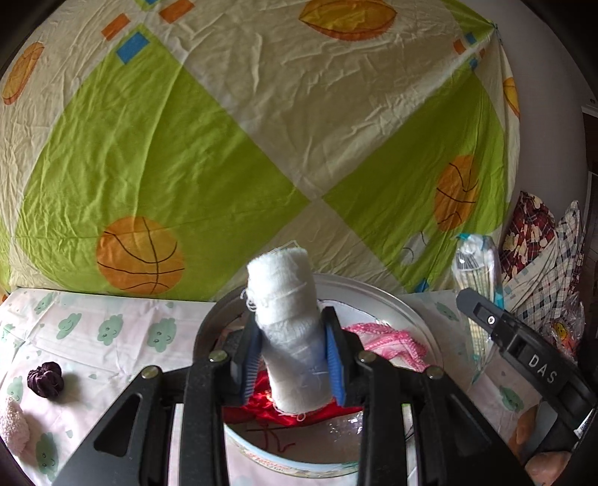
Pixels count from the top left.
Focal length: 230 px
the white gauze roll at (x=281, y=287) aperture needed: 2.7 centimetres.
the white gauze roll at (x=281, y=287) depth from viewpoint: 9.7 centimetres.
